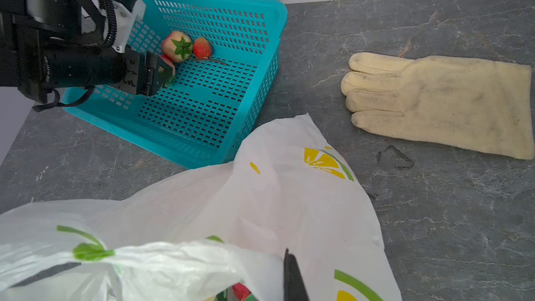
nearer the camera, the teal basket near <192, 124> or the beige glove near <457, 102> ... the beige glove
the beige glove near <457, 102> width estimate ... 13 centimeters
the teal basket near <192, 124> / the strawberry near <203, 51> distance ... 14 centimeters
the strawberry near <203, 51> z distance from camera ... 45 centimeters
